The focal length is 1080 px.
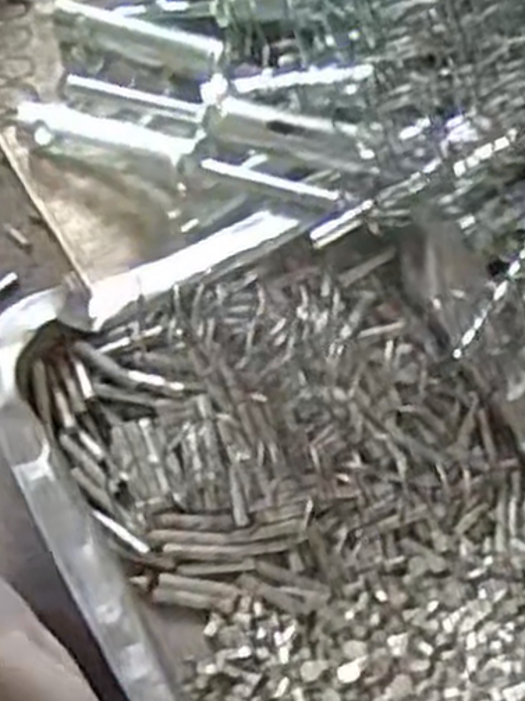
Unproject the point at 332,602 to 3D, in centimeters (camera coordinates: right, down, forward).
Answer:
(2.4, 8.7, 36.8)

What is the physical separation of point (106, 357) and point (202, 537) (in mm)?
72

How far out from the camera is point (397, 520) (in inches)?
15.00

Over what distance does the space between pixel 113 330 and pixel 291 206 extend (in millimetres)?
80

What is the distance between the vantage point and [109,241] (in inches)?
16.78

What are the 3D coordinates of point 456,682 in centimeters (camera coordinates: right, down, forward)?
(6.4, 10.9, 35.1)

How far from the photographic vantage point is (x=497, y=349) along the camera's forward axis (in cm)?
38.2

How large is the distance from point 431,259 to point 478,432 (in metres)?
0.07

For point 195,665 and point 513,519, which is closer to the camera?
point 195,665

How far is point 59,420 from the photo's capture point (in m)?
0.37

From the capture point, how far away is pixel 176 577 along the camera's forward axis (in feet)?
1.19

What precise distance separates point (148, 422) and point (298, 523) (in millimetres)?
63

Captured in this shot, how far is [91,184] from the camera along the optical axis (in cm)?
43.6

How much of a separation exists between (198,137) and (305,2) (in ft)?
0.24

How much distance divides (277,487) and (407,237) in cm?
11.0

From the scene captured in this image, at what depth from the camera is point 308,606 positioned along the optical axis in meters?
0.37

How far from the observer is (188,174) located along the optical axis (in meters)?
0.42

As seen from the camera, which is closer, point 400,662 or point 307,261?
point 400,662

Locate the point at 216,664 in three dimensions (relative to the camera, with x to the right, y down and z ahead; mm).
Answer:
(-15, 104, 351)

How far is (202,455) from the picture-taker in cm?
36.3

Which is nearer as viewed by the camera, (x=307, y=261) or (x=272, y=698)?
(x=272, y=698)
